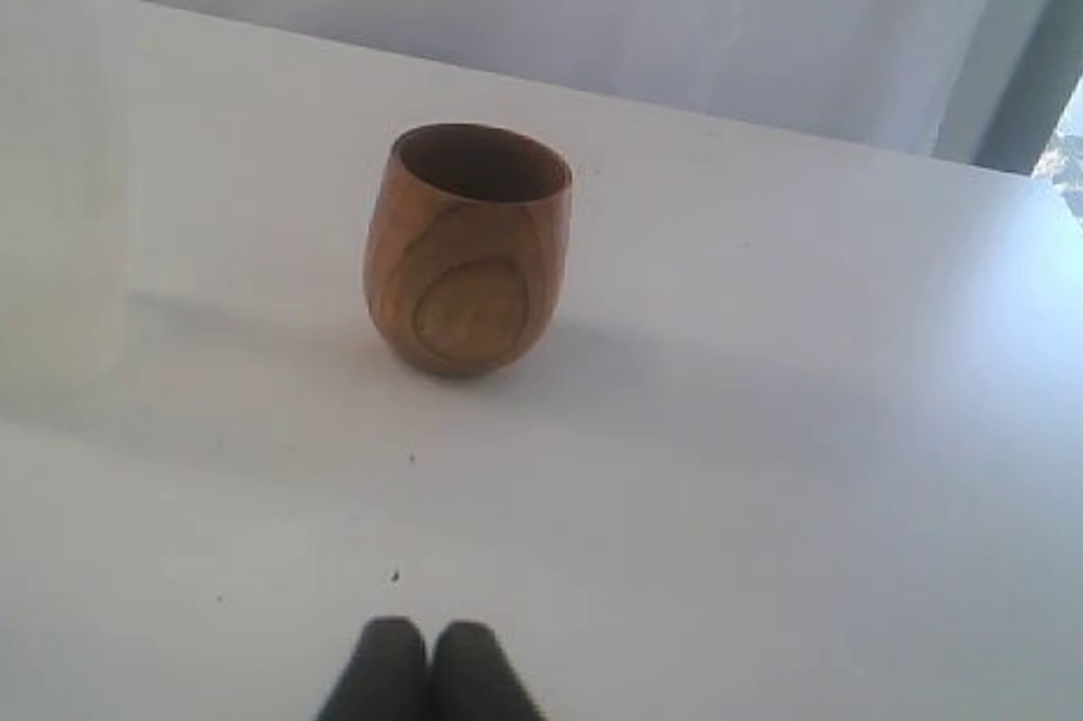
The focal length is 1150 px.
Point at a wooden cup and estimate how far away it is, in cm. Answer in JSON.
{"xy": [463, 264], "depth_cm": 39.2}
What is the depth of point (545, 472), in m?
0.401
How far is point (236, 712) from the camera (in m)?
0.301
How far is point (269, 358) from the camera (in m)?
0.436
